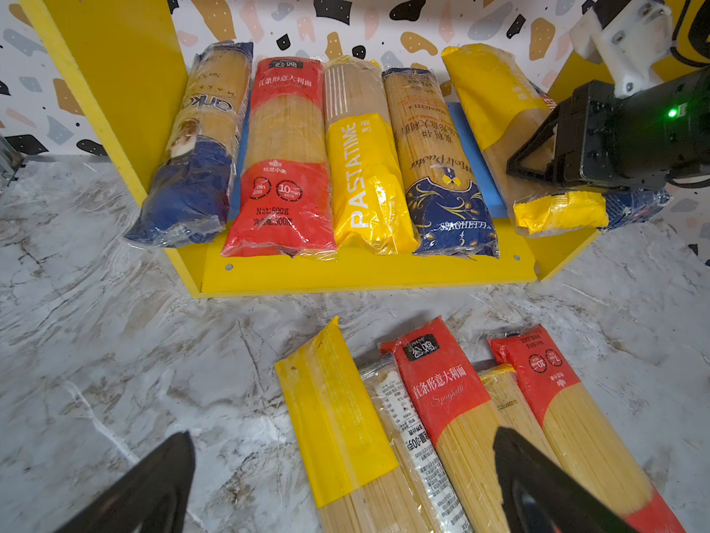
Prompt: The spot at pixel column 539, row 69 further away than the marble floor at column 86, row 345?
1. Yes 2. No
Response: 1. Yes

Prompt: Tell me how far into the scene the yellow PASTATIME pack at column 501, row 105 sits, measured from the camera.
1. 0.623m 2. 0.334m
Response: 2. 0.334m

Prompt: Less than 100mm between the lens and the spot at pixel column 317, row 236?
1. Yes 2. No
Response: 2. No

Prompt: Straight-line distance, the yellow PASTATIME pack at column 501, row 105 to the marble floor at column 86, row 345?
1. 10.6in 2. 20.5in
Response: 2. 20.5in

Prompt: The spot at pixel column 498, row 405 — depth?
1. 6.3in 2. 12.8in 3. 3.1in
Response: 2. 12.8in

